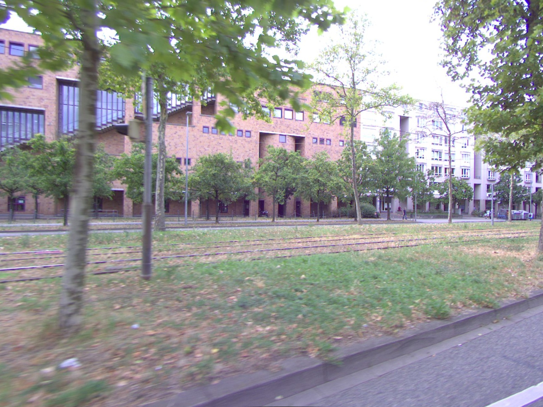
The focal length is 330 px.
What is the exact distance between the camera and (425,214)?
52405mm

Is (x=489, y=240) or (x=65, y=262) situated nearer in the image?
(x=65, y=262)

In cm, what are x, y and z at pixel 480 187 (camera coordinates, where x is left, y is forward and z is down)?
(-4155, 6465, -310)

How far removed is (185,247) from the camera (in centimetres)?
1021

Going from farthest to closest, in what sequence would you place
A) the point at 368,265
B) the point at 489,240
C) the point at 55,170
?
the point at 55,170, the point at 489,240, the point at 368,265

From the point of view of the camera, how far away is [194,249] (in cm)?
1009

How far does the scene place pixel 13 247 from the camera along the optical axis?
33.3 ft

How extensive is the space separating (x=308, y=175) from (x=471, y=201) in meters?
49.8

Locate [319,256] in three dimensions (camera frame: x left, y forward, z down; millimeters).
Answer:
(-1165, 7996, 1240)

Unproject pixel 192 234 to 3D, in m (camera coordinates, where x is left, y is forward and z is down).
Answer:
(3.22, 13.80, 1.24)

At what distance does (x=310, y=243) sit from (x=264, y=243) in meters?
1.58

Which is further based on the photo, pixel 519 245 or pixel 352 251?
pixel 519 245

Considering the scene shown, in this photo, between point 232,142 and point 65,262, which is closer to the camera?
point 65,262

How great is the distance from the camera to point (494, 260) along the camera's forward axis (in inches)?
275

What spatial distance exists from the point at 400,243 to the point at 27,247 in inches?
474

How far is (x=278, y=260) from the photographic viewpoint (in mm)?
7503

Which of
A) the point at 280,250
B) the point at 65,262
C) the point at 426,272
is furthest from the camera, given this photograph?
the point at 280,250

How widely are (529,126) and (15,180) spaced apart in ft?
120

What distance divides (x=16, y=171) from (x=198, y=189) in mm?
15760

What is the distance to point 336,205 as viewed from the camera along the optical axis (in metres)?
57.6

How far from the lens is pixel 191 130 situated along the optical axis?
46191mm

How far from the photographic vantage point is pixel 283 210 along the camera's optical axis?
4519 centimetres

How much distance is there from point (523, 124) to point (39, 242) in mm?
15394
